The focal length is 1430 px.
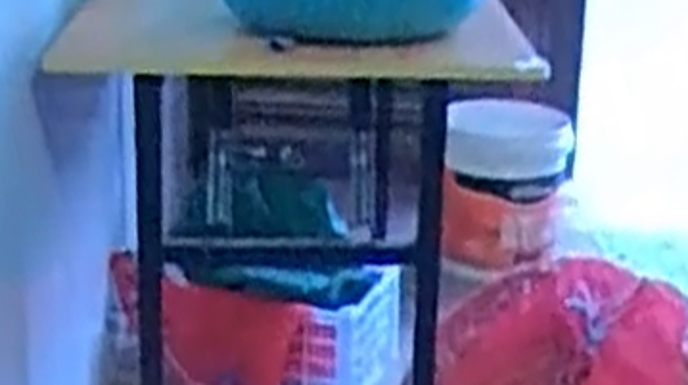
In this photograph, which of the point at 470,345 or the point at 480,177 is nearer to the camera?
the point at 470,345

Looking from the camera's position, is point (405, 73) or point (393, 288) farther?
point (393, 288)

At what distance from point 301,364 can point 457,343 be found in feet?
1.003

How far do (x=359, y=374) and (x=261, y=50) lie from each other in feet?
3.056

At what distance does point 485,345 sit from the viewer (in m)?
2.258

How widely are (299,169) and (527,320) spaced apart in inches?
19.05

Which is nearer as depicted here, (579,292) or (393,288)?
(579,292)

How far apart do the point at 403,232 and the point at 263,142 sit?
0.268m

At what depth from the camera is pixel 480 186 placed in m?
2.877

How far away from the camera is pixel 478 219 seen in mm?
2932

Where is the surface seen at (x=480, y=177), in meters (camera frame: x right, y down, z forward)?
(0.272, -0.031, 2.849)

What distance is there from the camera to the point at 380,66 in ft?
5.544

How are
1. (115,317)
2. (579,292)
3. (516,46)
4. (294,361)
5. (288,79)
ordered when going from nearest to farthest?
(516,46)
(288,79)
(579,292)
(294,361)
(115,317)

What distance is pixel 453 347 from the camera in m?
2.263

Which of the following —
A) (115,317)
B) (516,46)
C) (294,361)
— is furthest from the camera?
(115,317)

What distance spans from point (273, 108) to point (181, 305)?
648 millimetres

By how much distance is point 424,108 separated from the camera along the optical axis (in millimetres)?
1795

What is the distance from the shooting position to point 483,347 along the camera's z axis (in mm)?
2258

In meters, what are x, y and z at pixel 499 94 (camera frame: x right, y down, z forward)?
(0.290, -0.183, 2.666)

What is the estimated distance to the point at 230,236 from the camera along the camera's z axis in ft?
5.869

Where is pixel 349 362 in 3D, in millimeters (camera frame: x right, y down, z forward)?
(10, 296, 2483)

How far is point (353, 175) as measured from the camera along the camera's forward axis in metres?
1.985

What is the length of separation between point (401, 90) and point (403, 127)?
0.103m
